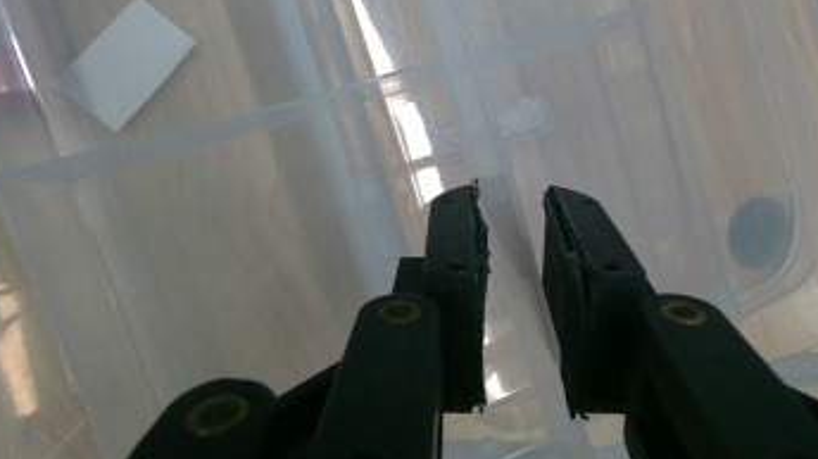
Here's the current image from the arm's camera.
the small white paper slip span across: 3.0 centimetres.
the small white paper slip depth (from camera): 22.0 centimetres.
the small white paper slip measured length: 5.1 centimetres.
